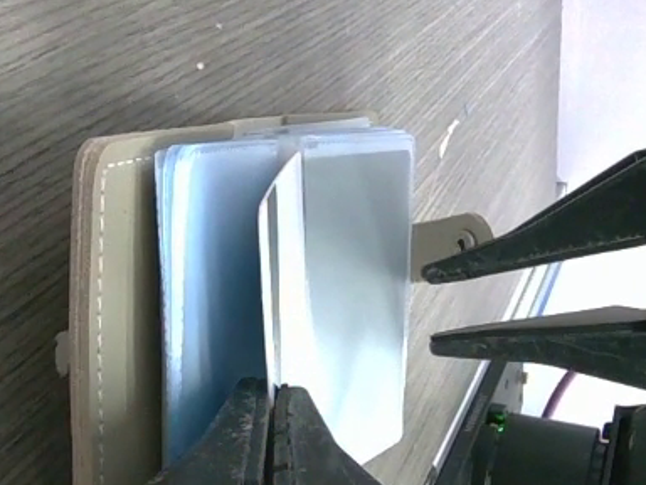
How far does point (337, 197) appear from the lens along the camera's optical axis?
178 millimetres

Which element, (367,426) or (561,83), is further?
(561,83)

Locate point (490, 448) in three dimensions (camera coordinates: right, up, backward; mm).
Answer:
(91, -113, -395)

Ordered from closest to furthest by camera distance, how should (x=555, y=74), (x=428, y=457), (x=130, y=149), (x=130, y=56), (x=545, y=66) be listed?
(x=130, y=149) < (x=130, y=56) < (x=428, y=457) < (x=545, y=66) < (x=555, y=74)

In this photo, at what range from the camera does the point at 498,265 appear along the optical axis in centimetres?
20.0

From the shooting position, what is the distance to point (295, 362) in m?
0.161

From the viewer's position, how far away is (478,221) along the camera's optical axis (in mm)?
231

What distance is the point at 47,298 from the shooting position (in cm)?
12.4

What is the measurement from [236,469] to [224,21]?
4.32 inches

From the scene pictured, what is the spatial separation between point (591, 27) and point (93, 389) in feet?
1.782

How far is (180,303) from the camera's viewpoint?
0.401 feet

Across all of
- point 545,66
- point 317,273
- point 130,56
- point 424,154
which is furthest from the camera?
point 545,66

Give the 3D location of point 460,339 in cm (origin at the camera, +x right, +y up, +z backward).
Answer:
(3.9, -2.8, -21.0)

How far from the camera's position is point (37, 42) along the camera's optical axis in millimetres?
119

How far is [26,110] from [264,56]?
78 millimetres

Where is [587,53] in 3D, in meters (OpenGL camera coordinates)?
(0.200, 0.142, -0.578)

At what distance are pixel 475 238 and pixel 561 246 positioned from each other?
0.049 m

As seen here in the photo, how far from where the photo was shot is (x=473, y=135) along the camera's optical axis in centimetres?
36.6

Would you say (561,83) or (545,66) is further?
(561,83)

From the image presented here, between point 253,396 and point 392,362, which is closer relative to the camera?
point 253,396

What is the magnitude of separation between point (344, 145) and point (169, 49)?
0.047 metres

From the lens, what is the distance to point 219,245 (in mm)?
130

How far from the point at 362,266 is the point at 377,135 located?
3.4cm
